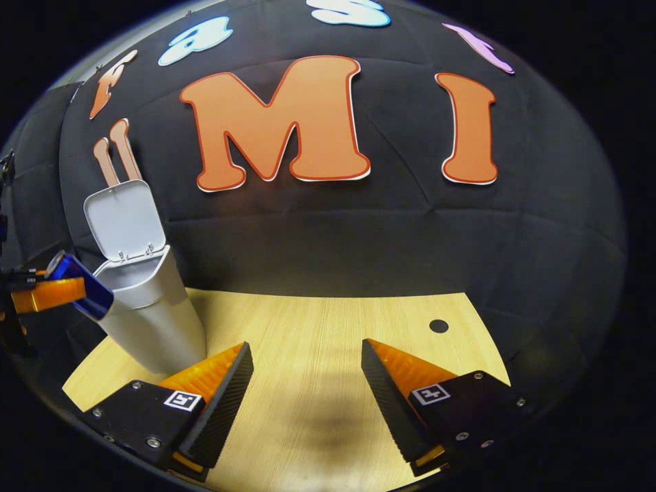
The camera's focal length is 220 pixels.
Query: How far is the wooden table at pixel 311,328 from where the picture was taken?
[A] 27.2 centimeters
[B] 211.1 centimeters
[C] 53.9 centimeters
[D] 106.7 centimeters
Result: C
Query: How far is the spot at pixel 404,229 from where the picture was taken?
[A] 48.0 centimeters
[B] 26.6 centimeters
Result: A
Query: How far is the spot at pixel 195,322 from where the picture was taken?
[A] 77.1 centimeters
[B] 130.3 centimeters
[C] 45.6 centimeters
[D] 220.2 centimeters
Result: C
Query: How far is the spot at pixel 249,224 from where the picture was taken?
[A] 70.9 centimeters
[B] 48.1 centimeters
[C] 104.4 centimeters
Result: B
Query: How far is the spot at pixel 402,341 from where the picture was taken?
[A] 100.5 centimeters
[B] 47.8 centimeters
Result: B
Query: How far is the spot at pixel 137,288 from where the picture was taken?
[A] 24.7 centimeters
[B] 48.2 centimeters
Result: A
